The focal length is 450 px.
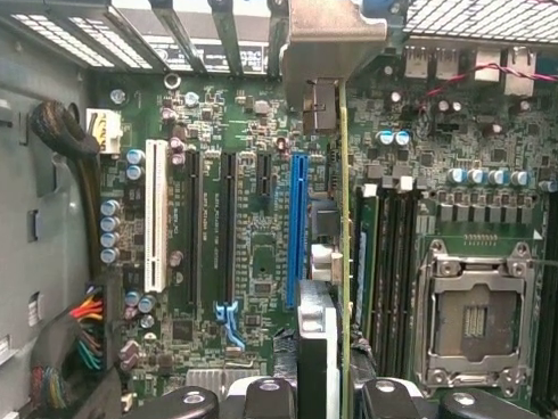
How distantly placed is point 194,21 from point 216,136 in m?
0.098

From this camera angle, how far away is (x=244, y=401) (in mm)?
107

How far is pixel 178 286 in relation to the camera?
10.66 inches

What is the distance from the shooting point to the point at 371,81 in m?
0.264

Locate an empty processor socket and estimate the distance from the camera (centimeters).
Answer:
(476, 322), 27.8 centimeters

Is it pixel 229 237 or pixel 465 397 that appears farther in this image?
pixel 229 237

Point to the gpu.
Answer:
[342,220]

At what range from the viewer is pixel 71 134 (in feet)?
0.695

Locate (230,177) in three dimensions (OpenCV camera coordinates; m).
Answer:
(-0.028, -0.019, 0.261)

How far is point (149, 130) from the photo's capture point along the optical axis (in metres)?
0.263

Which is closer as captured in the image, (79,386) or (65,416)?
(65,416)

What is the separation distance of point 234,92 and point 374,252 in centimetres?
12.2

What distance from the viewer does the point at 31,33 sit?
0.184m

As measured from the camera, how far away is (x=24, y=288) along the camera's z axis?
0.658ft

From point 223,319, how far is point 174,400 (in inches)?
6.73

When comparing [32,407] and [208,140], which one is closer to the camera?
[32,407]

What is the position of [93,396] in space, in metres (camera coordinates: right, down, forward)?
(-0.089, 0.090, 0.217)

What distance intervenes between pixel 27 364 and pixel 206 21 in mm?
167

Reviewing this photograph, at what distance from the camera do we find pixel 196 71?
0.254m
